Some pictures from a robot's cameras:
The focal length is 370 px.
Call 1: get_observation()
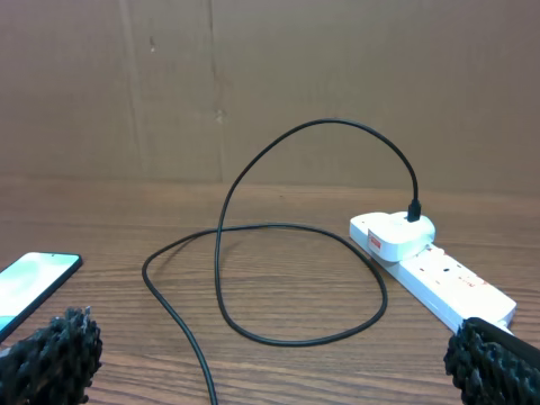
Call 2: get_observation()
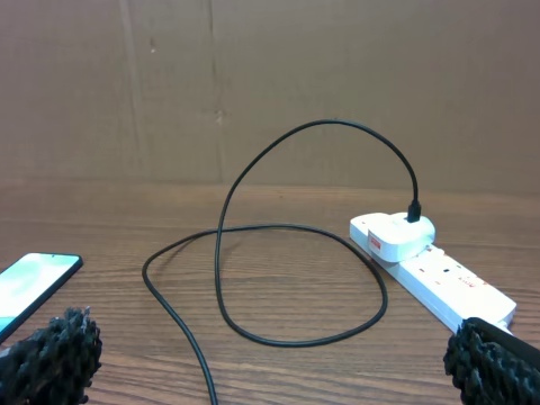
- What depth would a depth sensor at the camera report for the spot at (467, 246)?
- Its depth is about 0.451 m.
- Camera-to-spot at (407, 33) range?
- The spot at (407, 33) sits about 0.520 m away.
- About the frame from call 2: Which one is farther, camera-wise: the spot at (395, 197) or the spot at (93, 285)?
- The spot at (395, 197) sits farther back.
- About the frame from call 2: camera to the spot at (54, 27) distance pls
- 0.588 m from the camera.
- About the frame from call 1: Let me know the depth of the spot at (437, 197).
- Estimated at 0.579 m.
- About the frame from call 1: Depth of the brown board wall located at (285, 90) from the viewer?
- The camera is 0.578 m from the brown board wall located at (285, 90).
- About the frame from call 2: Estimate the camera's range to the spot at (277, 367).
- Looks like 0.303 m.
